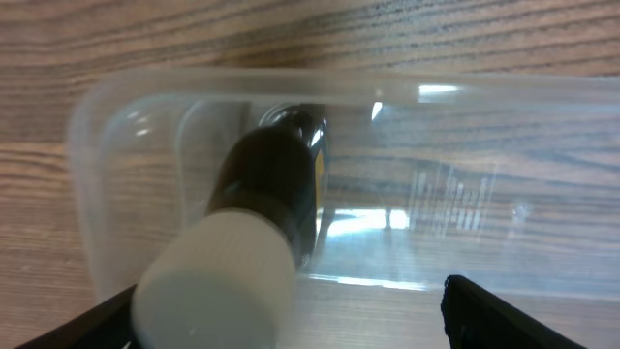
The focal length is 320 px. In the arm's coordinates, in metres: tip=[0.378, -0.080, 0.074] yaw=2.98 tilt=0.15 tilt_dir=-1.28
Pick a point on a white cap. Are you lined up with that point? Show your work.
White cap: pixel (216, 289)
Spot straight below the gripper: (319, 191)
Offset right in the picture ~ -0.014 m
Offset up in the picture ~ 0.024 m (measured in the arm's xy plane; from this camera angle, the point appears below the landing spot)
Picture right, in the arm's axes = (cos(yaw), sin(yaw)) = (cos(2.98), sin(2.98)) = (-0.987, 0.161)
Picture up, in the arm's axes = (-sin(yaw), cos(yaw)) = (-0.161, -0.987)
Move = offset right * picture right + offset up * picture up = -0.014 * (-0.987, 0.161) + 0.024 * (-0.161, -0.987) = (0.010, -0.026) m
New position = tip + move = (0.378, -0.080) + (0.010, -0.026) = (0.388, -0.106) m
Length of the move = sqrt(0.010**2 + (-0.026)**2) = 0.028 m
Lined up (within 0.02 m)? 0.028 >= 0.02, so no
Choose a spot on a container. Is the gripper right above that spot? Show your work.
Container: pixel (472, 193)
Spot straight below the gripper: (319, 191)
Offset right in the picture ~ 0.082 m
Offset up in the picture ~ 0.002 m
Picture right, in the arm's axes = (cos(yaw), sin(yaw)) = (cos(2.98), sin(2.98)) = (-0.987, 0.161)
Picture up, in the arm's axes = (-sin(yaw), cos(yaw)) = (-0.161, -0.987)
Move = offset right * picture right + offset up * picture up = 0.082 * (-0.987, 0.161) + 0.002 * (-0.161, -0.987) = (-0.081, 0.011) m
New position = tip + move = (0.378, -0.080) + (-0.081, 0.011) = (0.297, -0.069) m
Length of the move = sqrt((-0.081)**2 + 0.011**2) = 0.082 m
Lined up (within 0.02 m)? 0.082 >= 0.02, so no
